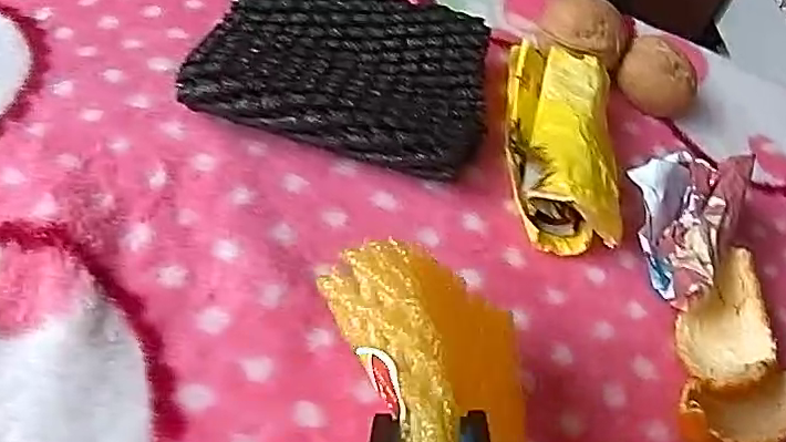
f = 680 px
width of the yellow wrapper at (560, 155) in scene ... 1.4 inches
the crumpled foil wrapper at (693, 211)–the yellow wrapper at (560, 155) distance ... 1.9 inches
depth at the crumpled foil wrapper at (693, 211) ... 8.4 inches
